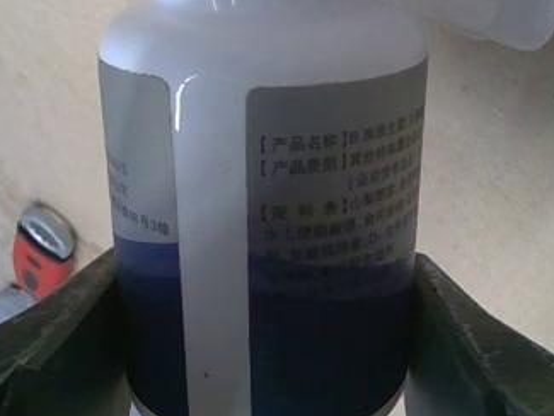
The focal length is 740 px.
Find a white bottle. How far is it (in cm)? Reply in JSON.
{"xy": [261, 72], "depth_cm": 9.5}
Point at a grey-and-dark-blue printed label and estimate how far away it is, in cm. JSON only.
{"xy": [333, 133], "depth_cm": 9.9}
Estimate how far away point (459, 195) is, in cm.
19.0
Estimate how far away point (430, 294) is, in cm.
11.4
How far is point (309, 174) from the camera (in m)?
0.099
